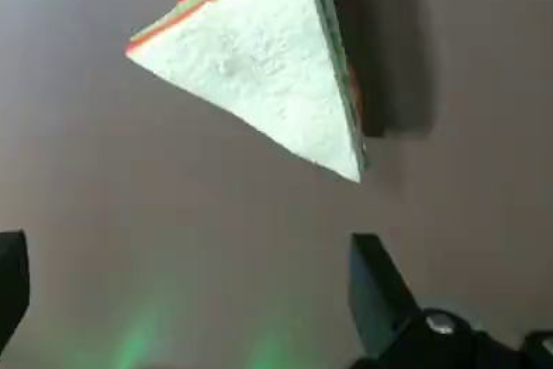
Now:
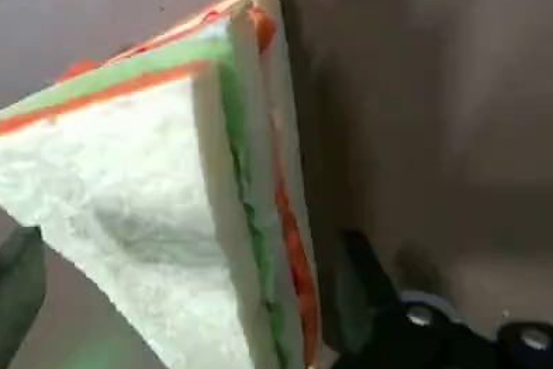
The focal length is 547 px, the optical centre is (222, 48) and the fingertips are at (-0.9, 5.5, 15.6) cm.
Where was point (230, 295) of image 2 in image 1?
[329, 68]
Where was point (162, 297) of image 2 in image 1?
[285, 94]
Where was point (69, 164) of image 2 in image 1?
[226, 23]
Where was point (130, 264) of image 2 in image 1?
[262, 81]
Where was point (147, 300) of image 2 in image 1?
[274, 103]
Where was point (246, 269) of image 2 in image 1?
[333, 53]
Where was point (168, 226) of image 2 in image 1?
[292, 35]
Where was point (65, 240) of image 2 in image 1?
[218, 83]
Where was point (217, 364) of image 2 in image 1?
[322, 124]
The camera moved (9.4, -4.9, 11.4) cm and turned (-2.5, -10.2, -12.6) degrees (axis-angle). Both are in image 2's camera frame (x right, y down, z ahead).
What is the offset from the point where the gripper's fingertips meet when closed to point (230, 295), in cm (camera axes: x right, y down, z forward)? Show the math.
In image 1: (329, 68)
Lens distortion: small
Corrected for the turn = (329, 68) rotated by (2.5, 10.2, 12.6) degrees = (429, 80)
Parallax in y = 80 - 295 = -215 px
Pixels from centre = 80 - 48 = 32 px
Depth = (focal length * move down - pixels from centre * move ahead) / parallax = (547 * (-4.9) - 32 * 11.4) / (-215) = (-2680.3 - 364.8) / (-215) = -3045.1 / (-215) = 14.2 cm
Right of the camera = (x - centre x) * depth / focal length = (230 - 222) * 14.2 / 547 = 0.2 cm
Down from the camera = (y - centre y) * depth / focal length = (295 - 48) * 14.2 / 547 = 6.4 cm
From the fingertips = (right, down, depth) - fingertips = (0.2, 6.4, 14.2) - (-0.9, 5.5, 15.6) = (1.1, 0.9, -1.4) cm
Between the fingers? yes
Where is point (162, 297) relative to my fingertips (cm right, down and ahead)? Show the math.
In image 1: (285, 94)
Lens distortion: small
Corrected for the turn = (285, 94) rotated by (2.5, 10.2, 12.6) degrees = (376, 95)
Parallax in x = 376 - 162 = 214 px
Pixels from centre = 376 - 222 = 154 px
Depth = (focal length * move right - pixels from centre * move ahead) / parallax = (547 * 9.4 - 154 * 11.4) / 214 = (5141.8 - 1755.6) / 214 = 3386.2 / 214 = 15.8 cm
Right of the camera = (x - centre x) * depth / focal length = (162 - 222) * 15.8 / 547 = -1.7 cm
Down from the camera = (y - centre y) * depth / focal length = (297 - 48) * 15.8 / 547 = 7.2 cm
From the fingertips = (right, down, depth) - fingertips = (-1.7, 7.2, 15.8) - (-0.9, 5.5, 15.6) = (-0.8, 1.7, 0.2) cm
Between the fingers? maybe
